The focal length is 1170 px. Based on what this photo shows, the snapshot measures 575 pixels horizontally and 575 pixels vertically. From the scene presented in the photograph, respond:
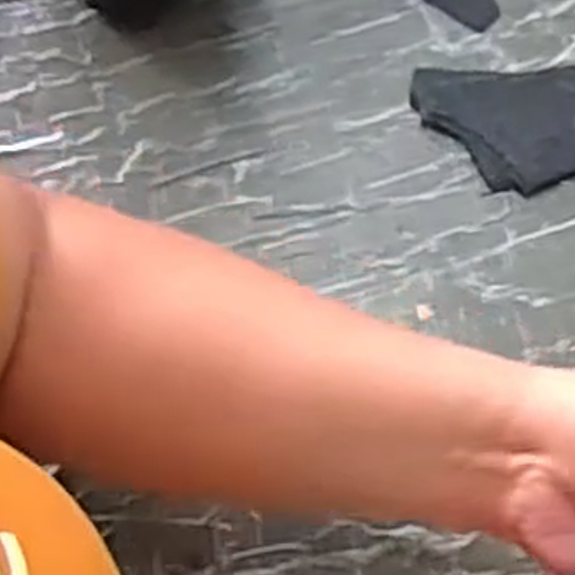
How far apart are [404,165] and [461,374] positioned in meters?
0.187

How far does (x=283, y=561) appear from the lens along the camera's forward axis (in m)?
0.488

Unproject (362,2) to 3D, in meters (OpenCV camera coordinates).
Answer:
(0.039, -0.148, 0.607)

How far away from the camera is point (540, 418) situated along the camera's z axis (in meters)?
0.385

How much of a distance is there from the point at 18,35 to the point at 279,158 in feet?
0.486

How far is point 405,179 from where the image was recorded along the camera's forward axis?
22.16 inches

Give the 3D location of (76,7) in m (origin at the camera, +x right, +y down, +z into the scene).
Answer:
(-0.106, -0.141, 0.604)

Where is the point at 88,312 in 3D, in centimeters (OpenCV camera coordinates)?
(-7.0, 0.9, 41.9)

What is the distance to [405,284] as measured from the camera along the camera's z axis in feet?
1.771

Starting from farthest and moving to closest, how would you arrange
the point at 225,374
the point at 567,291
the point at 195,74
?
the point at 195,74
the point at 567,291
the point at 225,374

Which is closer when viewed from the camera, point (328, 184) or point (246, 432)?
point (246, 432)

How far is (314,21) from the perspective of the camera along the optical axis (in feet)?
1.978

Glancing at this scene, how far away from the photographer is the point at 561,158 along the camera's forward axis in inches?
22.02

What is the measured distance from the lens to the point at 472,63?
23.10 inches

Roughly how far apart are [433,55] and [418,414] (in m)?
0.254

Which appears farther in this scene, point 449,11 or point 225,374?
point 449,11

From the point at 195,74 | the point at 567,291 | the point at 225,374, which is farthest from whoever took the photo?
the point at 195,74

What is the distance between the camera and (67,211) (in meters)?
0.442

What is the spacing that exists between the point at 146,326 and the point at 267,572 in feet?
0.424

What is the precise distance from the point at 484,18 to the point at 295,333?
0.854 ft

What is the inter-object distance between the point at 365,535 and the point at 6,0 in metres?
0.325

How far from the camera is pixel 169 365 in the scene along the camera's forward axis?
0.418 metres

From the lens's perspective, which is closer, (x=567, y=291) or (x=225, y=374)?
(x=225, y=374)
